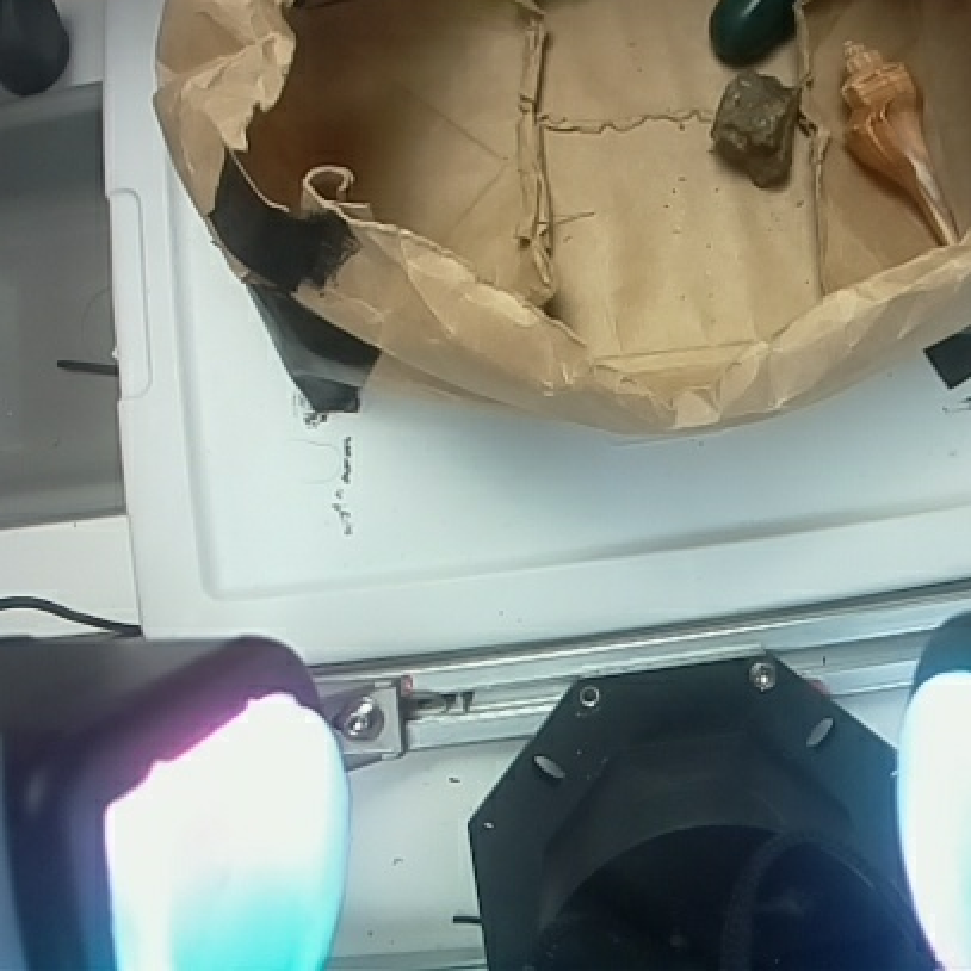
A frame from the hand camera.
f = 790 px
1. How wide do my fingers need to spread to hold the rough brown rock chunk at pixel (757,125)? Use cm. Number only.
2.8
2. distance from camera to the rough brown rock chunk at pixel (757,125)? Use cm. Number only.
27.3
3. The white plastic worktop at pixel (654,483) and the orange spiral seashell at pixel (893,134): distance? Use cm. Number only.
15.2
